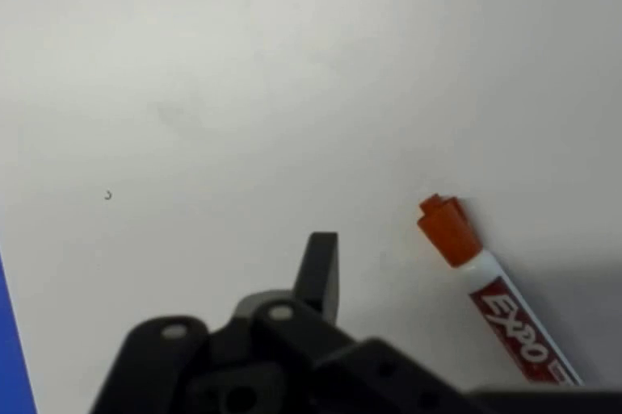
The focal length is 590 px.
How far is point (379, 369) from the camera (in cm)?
9.1
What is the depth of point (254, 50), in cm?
23.5
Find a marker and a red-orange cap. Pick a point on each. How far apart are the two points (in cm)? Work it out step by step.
Marker: pixel (539, 357), depth ~ 22.9 cm
Red-orange cap: pixel (446, 227), depth ~ 22.8 cm
Gap across the image ~ 6.2 cm
Depth gap = 22.9 - 22.8 = 0.1 cm
Distance = sqrt(gap across the image**2 + depth gap**2) = sqrt(6.2**2 + 0.1**2) = 6.2 cm
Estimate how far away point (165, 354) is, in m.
0.101
